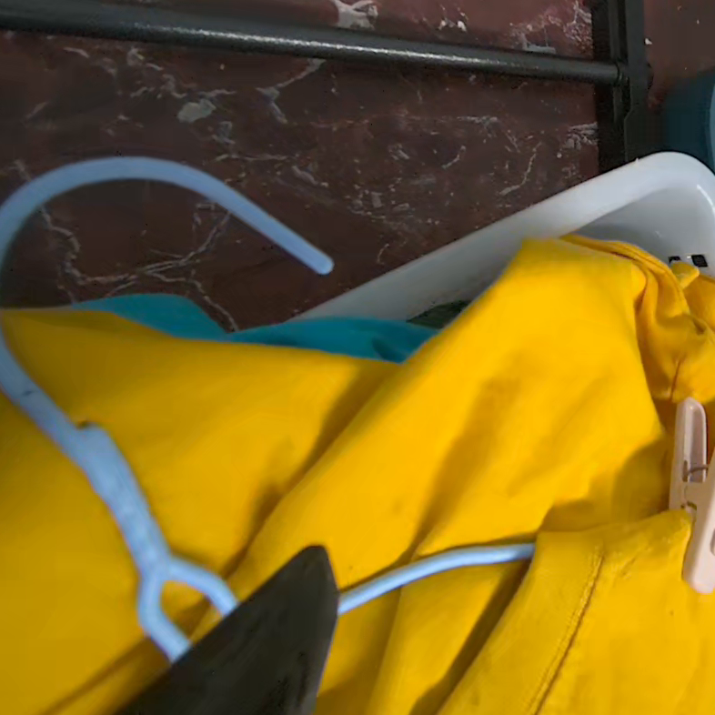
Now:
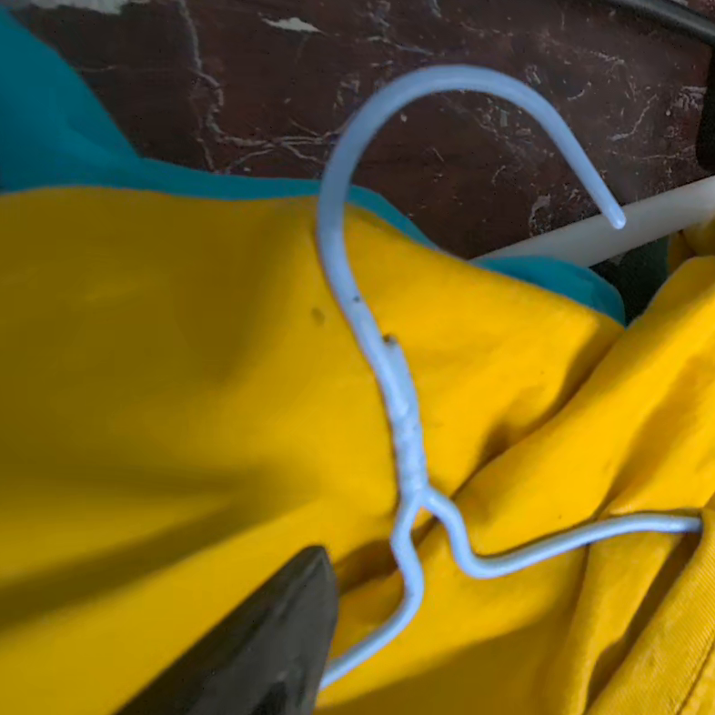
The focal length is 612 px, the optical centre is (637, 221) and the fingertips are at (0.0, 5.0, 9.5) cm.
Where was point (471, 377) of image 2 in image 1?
[196, 444]
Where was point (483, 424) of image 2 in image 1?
[246, 489]
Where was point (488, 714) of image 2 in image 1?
out of view
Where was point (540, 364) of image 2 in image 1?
[278, 418]
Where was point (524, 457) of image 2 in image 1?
[288, 513]
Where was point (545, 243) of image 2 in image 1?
[339, 304]
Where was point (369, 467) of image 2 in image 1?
[92, 548]
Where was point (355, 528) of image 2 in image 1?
[107, 610]
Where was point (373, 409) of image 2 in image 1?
[81, 493]
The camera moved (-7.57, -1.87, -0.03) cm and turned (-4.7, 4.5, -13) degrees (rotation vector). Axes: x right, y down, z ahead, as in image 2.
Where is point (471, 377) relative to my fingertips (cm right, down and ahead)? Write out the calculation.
Match in image 1: (196, 444)
Lens distortion: small
Without the rotation = (196, 444) rotated by (4.7, -4.5, 13) degrees = (93, 288)
Parallax in x = 93 - 471 = -378 px
Pixels from centre = 93 - 637 = -544 px
Depth = (focal length · move right - pixels from centre · move ahead) / parallax = (612 · (-7.57) - (-544) · (-0.03)) / (-378) = (-4632.84 - 16.32) / (-378) = -4649.16 / (-378) = 12.3 cm
Right of the camera ≈ -3.3 cm
Down from the camera ≈ 2.9 cm
From the fingertips = (right, down, depth) - fingertips = (-3.3, 2.9, 12.3) - (0.0, 5.0, 9.5) = (-3.3, -2.1, 2.8) cm
Between the fingers? no
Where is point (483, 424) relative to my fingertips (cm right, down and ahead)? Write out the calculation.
Match in image 1: (246, 489)
Lens distortion: small
Without the rotation = (246, 489) rotated by (4.7, -4.5, 13) degrees = (139, 343)
Parallax in x = 139 - 483 = -344 px
Pixels from centre = 139 - 637 = -498 px
Depth = (focal length · move right - pixels from centre · move ahead) / parallax = (612 · (-7.57) - (-498) · (-0.03)) / (-344) = (-4632.84 - 14.94) / (-344) = -4647.78 / (-344) = 13.5 cm
Right of the camera ≈ -3.4 cm
Down from the camera ≈ 4.2 cm
From the fingertips = (right, down, depth) - fingertips = (-3.4, 4.2, 13.5) - (0.0, 5.0, 9.5) = (-3.4, -0.8, 4.0) cm
Between the fingers? no
